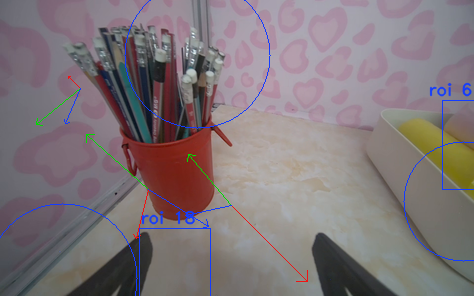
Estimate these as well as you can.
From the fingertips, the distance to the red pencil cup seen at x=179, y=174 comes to 100 mm.
